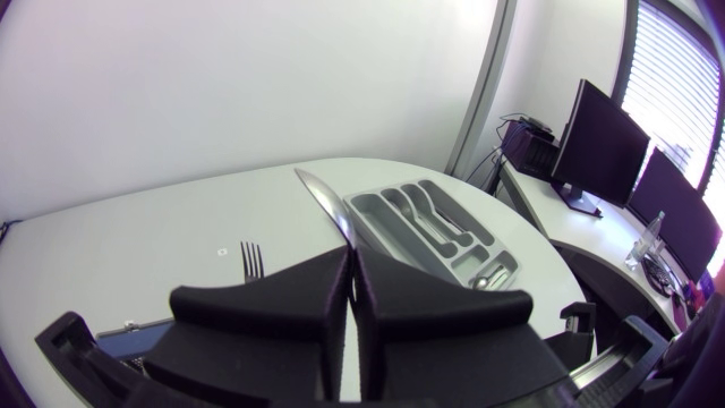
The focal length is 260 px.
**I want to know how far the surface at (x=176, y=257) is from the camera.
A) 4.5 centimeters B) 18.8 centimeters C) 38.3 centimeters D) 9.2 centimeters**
C

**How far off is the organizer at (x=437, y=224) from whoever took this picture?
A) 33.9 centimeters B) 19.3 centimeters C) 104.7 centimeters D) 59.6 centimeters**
D

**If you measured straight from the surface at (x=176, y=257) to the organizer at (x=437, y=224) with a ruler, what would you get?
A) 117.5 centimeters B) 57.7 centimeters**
B

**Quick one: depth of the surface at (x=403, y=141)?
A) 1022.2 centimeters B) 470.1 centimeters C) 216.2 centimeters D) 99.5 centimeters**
D

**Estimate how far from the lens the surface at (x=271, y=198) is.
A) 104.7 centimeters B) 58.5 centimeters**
B

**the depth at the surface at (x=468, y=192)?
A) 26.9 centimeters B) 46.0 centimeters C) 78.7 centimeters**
C

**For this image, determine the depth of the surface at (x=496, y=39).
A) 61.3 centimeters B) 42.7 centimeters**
A

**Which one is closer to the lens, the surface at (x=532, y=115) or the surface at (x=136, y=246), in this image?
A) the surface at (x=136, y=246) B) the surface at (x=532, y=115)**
A

